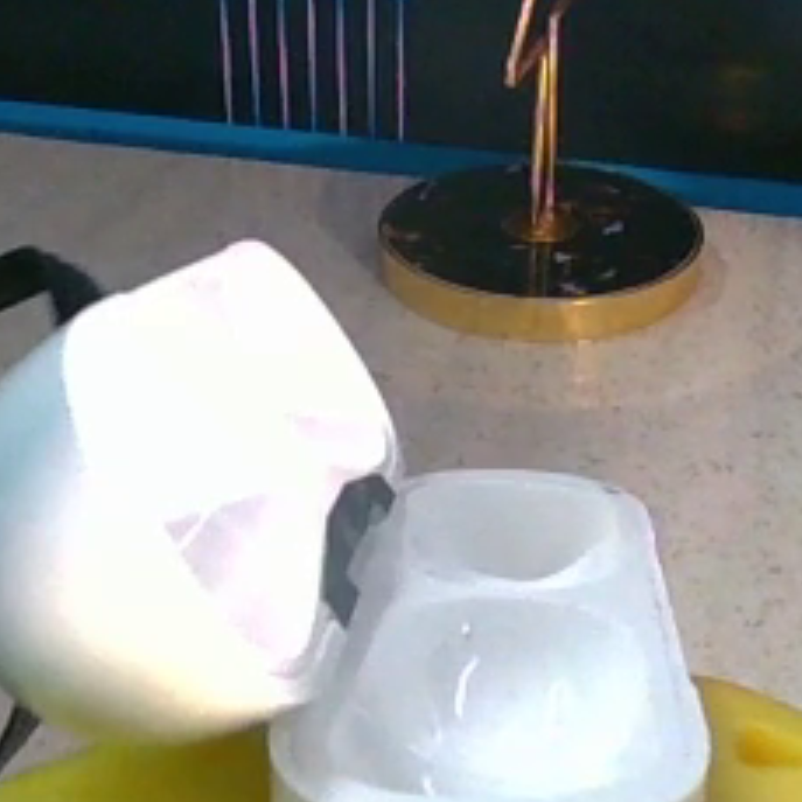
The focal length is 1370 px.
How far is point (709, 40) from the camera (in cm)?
74.3
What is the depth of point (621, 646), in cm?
6.8
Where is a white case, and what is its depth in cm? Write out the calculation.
Pixel: (485, 740)
Endpoints: (274, 789), (702, 789)
Size in pixels = 702 − 274 = 428 px
Physical size ≈ 1.9 cm
Depth = focal length × physical size / size in pixels = 1370 × 1.9 / 428 = 6.1 cm
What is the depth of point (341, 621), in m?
0.07
